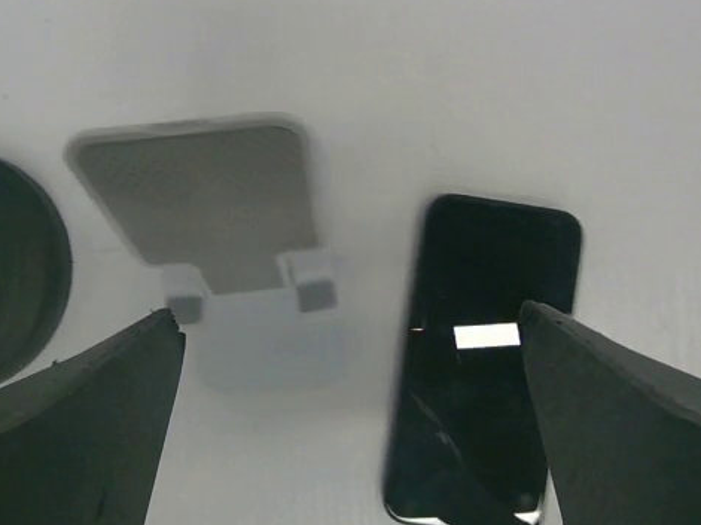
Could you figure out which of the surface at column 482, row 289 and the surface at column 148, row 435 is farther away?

The surface at column 482, row 289.

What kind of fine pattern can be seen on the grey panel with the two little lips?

Dotted

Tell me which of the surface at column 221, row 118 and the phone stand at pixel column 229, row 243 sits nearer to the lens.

The phone stand at pixel column 229, row 243.

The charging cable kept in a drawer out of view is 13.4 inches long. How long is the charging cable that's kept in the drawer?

The charging cable is 13.4 inches long.

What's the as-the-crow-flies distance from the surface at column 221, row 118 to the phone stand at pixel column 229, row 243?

Around 10.0 centimeters.

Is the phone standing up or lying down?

Lying flat

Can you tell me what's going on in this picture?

Two dark gripper fingers reach over a pale surface holding a black smartphone, a grey stand-like object with two small lips, and part of a dark round object.

